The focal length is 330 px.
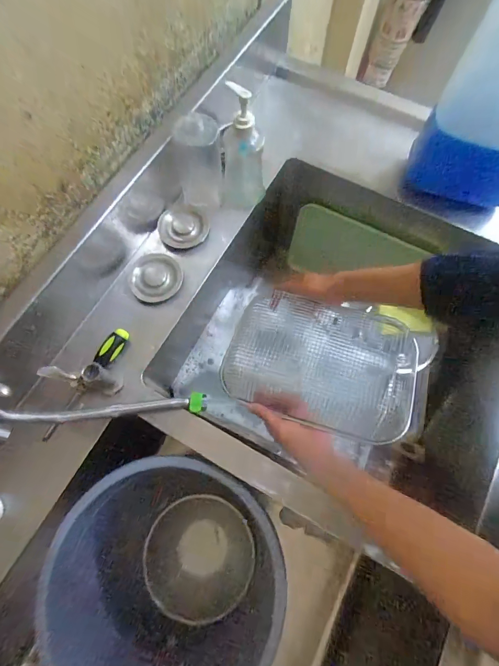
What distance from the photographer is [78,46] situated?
384 millimetres

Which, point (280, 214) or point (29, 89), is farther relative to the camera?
point (280, 214)

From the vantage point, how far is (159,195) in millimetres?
599

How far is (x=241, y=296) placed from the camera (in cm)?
71.6

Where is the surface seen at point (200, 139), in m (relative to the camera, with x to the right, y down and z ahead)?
(-0.070, -0.279, 0.481)

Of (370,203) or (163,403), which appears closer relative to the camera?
(163,403)

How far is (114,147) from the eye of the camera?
48.3 cm

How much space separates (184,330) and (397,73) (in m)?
1.362

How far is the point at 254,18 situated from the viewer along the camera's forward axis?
0.629 meters

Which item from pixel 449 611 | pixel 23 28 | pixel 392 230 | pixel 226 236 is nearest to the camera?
pixel 449 611

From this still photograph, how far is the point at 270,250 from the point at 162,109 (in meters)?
0.399

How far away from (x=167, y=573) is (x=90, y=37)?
81.1 centimetres

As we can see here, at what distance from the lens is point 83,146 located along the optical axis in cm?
43.6

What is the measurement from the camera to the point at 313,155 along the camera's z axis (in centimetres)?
70.0

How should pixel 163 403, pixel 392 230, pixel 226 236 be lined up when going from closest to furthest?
pixel 163 403, pixel 226 236, pixel 392 230

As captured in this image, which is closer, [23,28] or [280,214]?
[23,28]

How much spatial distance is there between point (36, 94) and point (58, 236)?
17.3 cm

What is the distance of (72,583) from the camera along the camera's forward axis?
0.536 metres

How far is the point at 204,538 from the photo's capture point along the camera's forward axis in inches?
25.73

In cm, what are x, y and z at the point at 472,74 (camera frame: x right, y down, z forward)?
(29.2, -33.8, 43.7)

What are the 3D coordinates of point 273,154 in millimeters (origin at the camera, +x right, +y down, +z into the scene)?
(52, -377, 708)

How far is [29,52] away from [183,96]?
0.892 feet

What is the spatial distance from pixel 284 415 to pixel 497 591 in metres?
0.280
